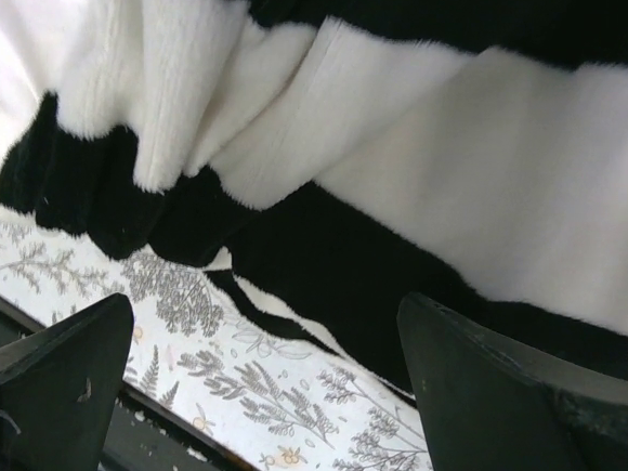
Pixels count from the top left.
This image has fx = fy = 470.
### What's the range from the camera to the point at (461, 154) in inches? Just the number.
5.7

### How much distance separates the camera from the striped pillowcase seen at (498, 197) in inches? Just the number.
5.7

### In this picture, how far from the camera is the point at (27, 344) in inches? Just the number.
3.6

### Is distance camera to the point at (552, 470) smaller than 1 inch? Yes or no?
No.

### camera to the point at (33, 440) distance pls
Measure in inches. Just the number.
3.2

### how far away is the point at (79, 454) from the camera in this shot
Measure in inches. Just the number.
4.0

